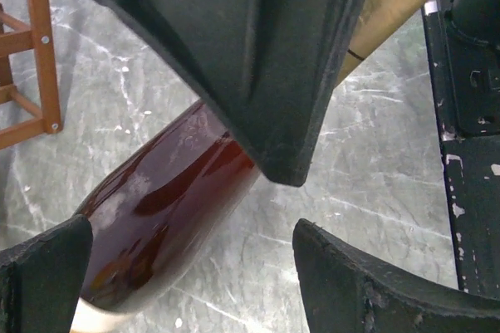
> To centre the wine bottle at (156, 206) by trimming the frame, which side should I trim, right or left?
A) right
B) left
A) right
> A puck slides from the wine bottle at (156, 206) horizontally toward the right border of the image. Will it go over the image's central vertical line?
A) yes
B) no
A) yes
